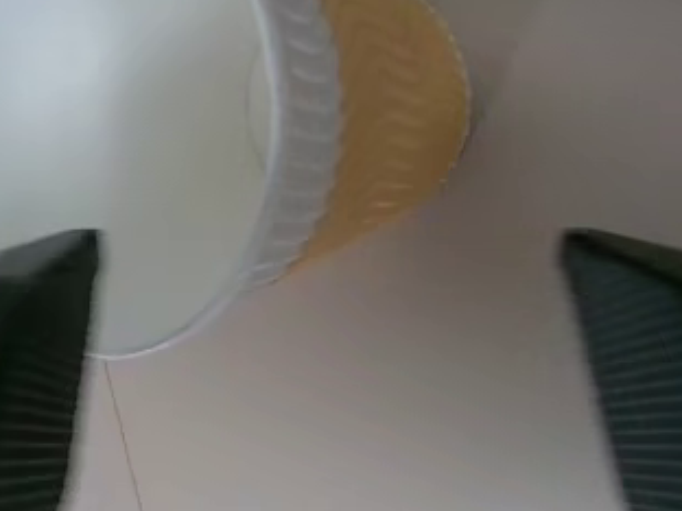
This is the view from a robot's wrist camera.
For pixel [31, 84] versus pixel [471, 206], closer to the camera is pixel [31, 84].
Measured in 3D, the distance from pixel [3, 162] to pixel [471, 206] is 9.7 cm.
The straight-line distance between pixel [38, 112] and pixel [595, 239] is 10.0 cm.
Looking through the camera, pixel [38, 112] is about 15.2 cm away.
Pixel [595, 239] lies at roughly 10.5 cm from the camera.
Between pixel [471, 184] and pixel [3, 162], the object deeper in the scene is pixel [471, 184].
